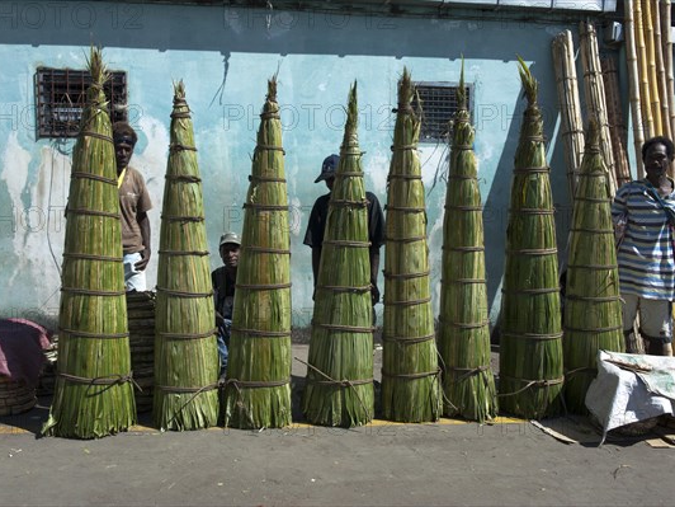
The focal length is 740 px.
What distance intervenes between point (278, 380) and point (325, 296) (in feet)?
1.90

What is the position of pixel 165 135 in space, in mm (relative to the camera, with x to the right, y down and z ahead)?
(-1528, -1049, 6600)

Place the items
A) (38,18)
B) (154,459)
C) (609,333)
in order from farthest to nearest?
(38,18) → (609,333) → (154,459)

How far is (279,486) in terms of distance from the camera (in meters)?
3.78

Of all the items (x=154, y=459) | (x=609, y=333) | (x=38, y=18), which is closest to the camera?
(x=154, y=459)

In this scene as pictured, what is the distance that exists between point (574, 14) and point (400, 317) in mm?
4066

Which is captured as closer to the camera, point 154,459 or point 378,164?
point 154,459

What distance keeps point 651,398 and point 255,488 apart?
94.7 inches

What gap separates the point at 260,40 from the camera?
6.64 metres

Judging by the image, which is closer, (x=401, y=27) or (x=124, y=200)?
(x=124, y=200)

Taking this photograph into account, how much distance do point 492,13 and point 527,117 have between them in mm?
2632

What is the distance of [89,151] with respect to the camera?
4.26m

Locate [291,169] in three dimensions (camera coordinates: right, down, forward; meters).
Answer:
(-0.42, -0.77, 6.78)

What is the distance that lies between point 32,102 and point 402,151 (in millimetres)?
3638

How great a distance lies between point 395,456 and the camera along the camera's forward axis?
13.7ft

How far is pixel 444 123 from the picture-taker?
6998 mm

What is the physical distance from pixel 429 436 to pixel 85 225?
2.38 m

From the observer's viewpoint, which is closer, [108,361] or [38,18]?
[108,361]

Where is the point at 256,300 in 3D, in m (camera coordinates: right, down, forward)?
(-0.48, 0.28, 4.44)

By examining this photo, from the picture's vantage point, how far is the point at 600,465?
4.13 m

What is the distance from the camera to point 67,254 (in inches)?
168

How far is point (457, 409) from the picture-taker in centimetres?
472

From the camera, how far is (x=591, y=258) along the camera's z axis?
481 cm
